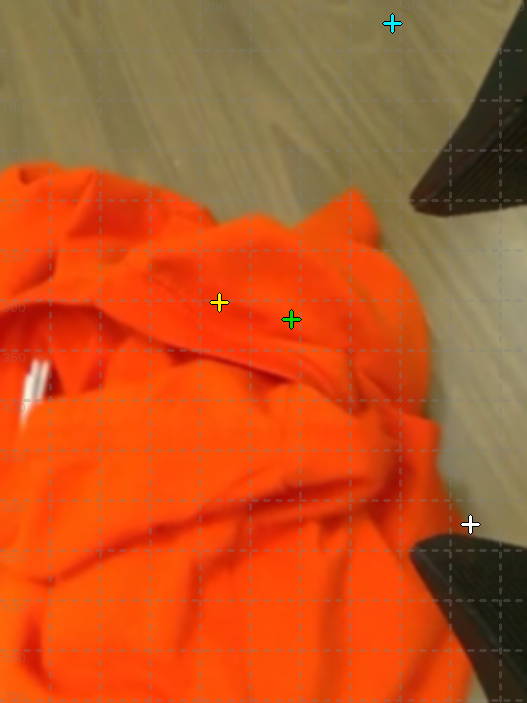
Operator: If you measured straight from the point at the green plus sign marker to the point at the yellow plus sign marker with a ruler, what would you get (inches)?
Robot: 1.1
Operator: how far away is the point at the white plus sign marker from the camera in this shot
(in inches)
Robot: 10.7
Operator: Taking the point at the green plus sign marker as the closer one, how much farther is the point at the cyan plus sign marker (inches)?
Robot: 4.3
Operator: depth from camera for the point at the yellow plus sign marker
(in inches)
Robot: 10.7
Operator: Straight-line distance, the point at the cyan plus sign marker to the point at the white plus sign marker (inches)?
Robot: 10.6
